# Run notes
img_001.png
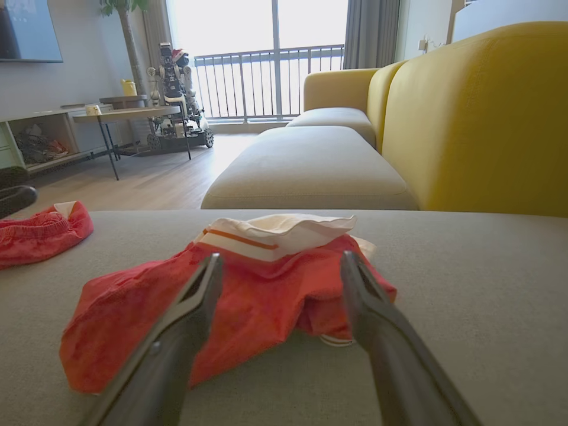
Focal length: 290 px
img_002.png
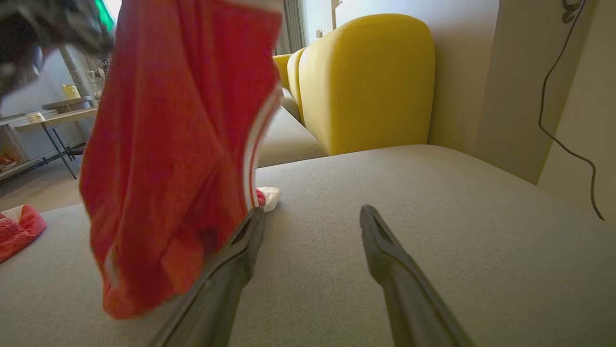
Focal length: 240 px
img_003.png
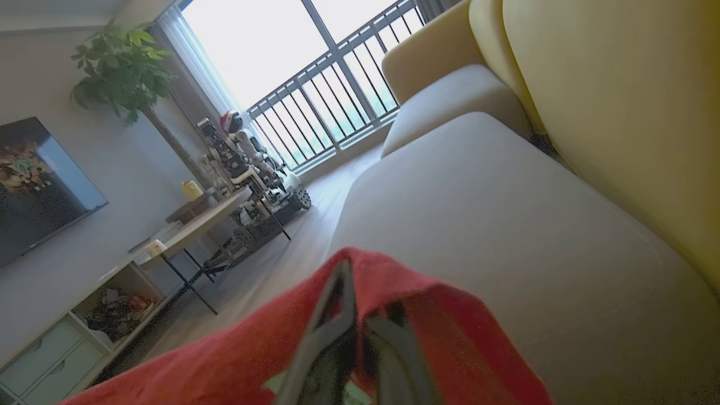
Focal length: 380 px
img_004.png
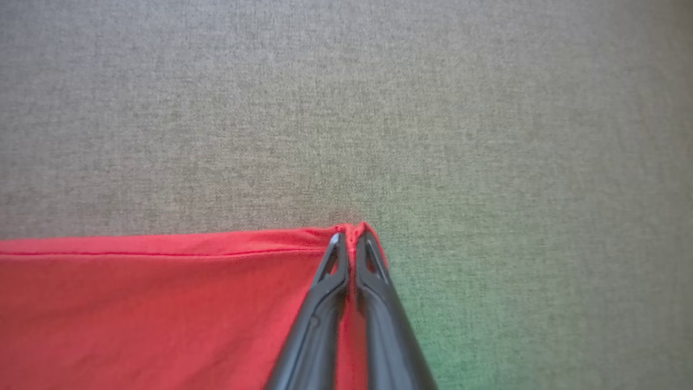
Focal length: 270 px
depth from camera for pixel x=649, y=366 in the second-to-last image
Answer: Pixel x=649, y=366 in the second-to-last image sits 0.36 metres from the camera.
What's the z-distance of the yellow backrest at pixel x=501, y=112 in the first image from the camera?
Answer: The estimated depth of the yellow backrest at pixel x=501, y=112 in the first image from the camera is 0.57 metres.
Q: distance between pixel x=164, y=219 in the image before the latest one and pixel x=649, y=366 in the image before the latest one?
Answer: Pixel x=164, y=219 in the image before the latest one and pixel x=649, y=366 in the image before the latest one are 3.31 metres apart.
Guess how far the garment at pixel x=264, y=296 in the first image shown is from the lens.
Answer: Judging by eye, the garment at pixel x=264, y=296 in the first image shown is 0.22 metres from the camera.
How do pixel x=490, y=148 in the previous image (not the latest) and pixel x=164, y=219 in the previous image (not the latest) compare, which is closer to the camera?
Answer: Weighing pixel x=490, y=148 in the previous image (not the latest) against pixel x=164, y=219 in the previous image (not the latest) for camera distance, the nearer is pixel x=490, y=148 in the previous image (not the latest).
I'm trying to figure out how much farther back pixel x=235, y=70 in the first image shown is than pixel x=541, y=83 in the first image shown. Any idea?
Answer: Relative to pixel x=541, y=83 in the first image shown, pixel x=235, y=70 in the first image shown is further back by 3.41 metres.
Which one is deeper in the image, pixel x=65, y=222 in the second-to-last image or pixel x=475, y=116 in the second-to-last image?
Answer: Comparing pixel x=475, y=116 in the second-to-last image with pixel x=65, y=222 in the second-to-last image, the object at greater depth is pixel x=65, y=222 in the second-to-last image.
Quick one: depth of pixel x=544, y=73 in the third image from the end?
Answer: Looking through the camera, pixel x=544, y=73 in the third image from the end is about 0.53 metres away.
